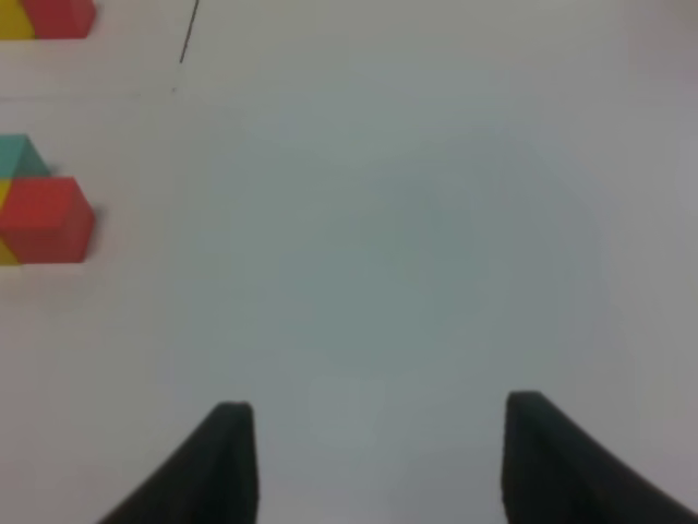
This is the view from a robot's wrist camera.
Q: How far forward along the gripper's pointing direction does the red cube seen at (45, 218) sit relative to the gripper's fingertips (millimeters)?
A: 290
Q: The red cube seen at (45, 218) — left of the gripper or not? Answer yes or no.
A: yes
